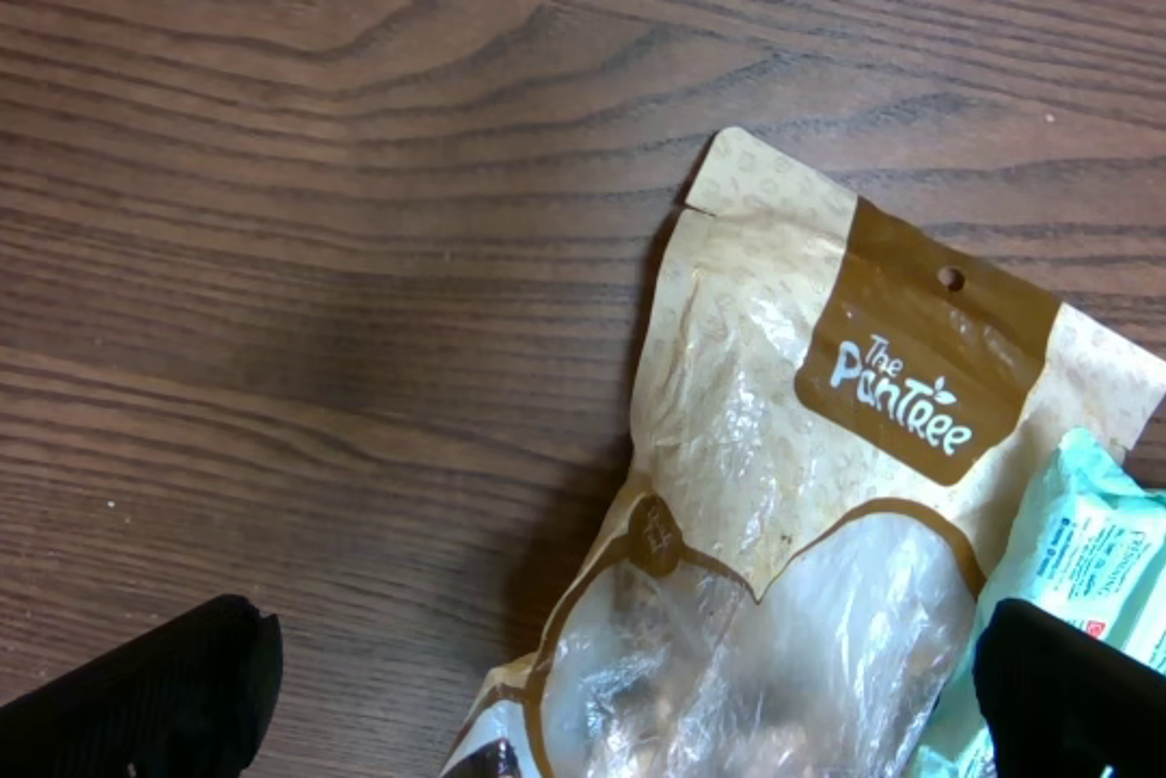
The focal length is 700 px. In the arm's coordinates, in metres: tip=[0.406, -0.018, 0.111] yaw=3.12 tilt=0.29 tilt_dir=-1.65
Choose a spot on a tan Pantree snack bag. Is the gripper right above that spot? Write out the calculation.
Tan Pantree snack bag: pixel (871, 379)
Spot straight below the gripper: (593, 438)
Offset right in the picture ≈ 0.073 m
Offset up in the picture ≈ 0.023 m
Picture right, in the arm's axes = (cos(yaw), sin(yaw)) = (cos(3.12), sin(3.12)) = (-1.000, 0.022)
Picture up, in the arm's axes = (-sin(yaw), cos(yaw)) = (-0.022, -1.000)
Move = offset right * picture right + offset up * picture up = 0.073 * (-1.000, 0.022) + 0.023 * (-0.022, -1.000) = (-0.074, -0.021) m
Goal = tip + move = (0.406, -0.018) + (-0.074, -0.021) = (0.332, -0.039) m
Distance to move = sqrt((-0.074)^2 + (-0.021)^2) = 0.077 m
Lined up (within 0.02 m)? 0.077 >= 0.02, so no
